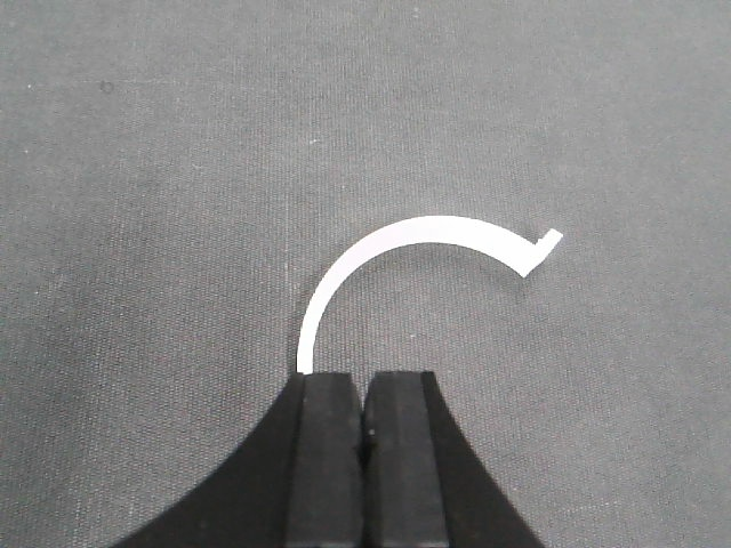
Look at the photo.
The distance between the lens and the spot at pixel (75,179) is 33.4 cm.
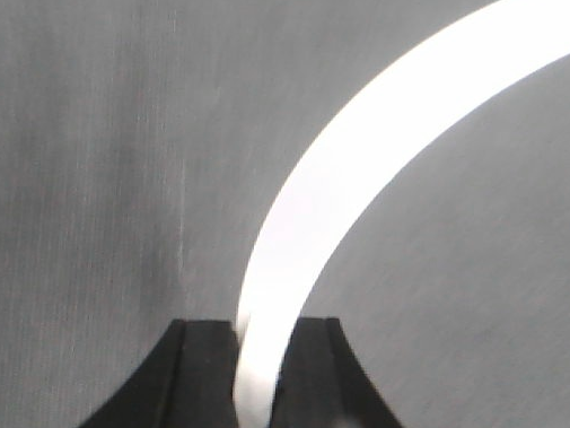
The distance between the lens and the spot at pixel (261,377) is 9.3 cm.
